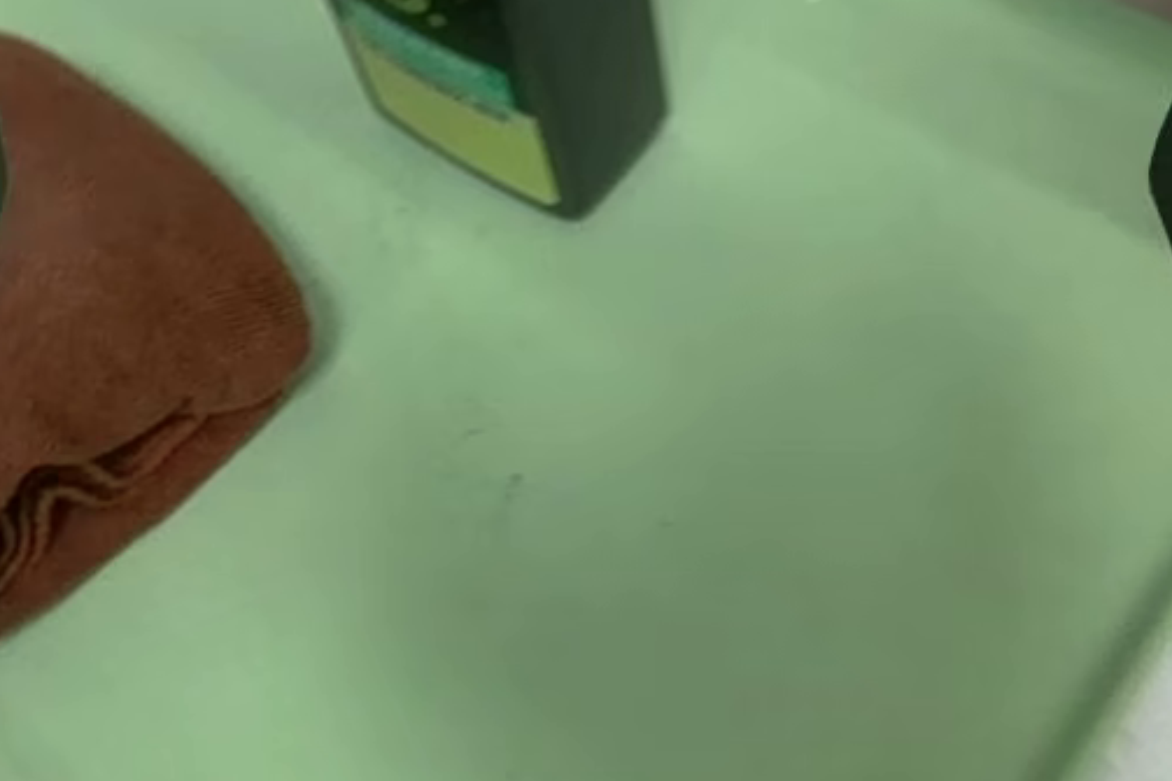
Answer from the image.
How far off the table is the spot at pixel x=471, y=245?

0 cm

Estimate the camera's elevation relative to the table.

27 cm

